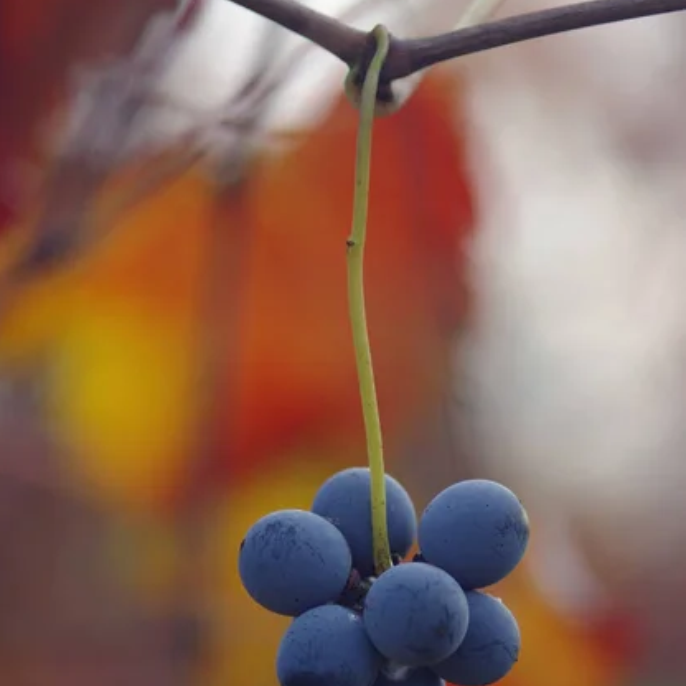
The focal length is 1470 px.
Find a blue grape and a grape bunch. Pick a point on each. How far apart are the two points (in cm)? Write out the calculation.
Blue grape: pixel (327, 660), depth ~ 17.3 cm
Grape bunch: pixel (388, 607), depth ~ 16.9 cm
Offset across the image ~ 1.0 cm
Depth offset = 17.3 - 16.9 = 0.4 cm
Straight-line distance = sqrt(offset across the image**2 + depth offset**2) = sqrt(1.0**2 + 0.4**2) = 1.1 cm
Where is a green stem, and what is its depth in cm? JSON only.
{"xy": [361, 302], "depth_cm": 16.8}
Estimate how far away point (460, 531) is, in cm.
18.0
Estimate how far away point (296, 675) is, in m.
0.175
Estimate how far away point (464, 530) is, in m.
0.179
